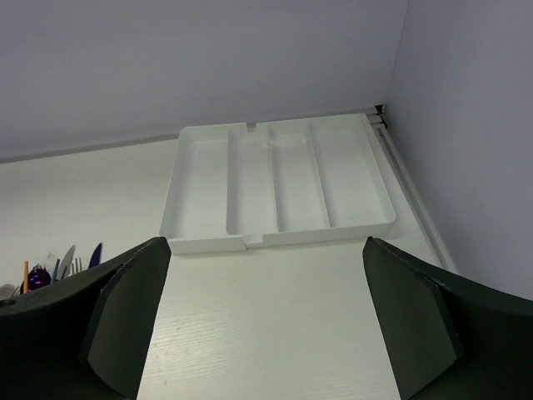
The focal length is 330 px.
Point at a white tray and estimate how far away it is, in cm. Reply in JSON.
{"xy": [296, 181], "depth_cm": 59.7}
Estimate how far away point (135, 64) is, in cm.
60.7
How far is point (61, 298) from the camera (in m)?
0.08
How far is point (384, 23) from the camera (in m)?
0.59
